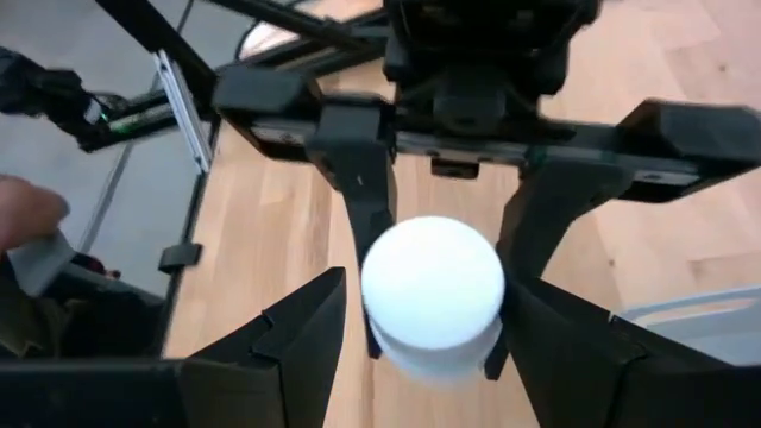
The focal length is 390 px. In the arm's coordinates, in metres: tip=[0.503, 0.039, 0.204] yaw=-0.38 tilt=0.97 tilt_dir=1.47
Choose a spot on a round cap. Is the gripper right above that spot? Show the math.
Round cap: at (434, 283)
Where the gripper would land: (419, 281)
Offset right in the image ≈ 0.009 m
Offset up in the image ≈ -0.009 m
Image right, in the arm's axes = (cos(yaw), sin(yaw)) = (cos(-0.38), sin(-0.38)) = (0.929, -0.371)
Image up, in the arm's axes = (-sin(yaw), cos(yaw)) = (0.371, 0.929)
Move = offset right * image right + offset up * image up = 0.009 * (0.929, -0.371) + (-0.009) * (0.371, 0.929) = (0.005, -0.012) m
New position = tip + move = (0.503, 0.039) + (0.005, -0.012) = (0.508, 0.027) m
Distance to move = sqrt(0.005^2 + (-0.012)^2) = 0.013 m
Lined up (within 0.02 m)? 0.013 < 0.02, so yes
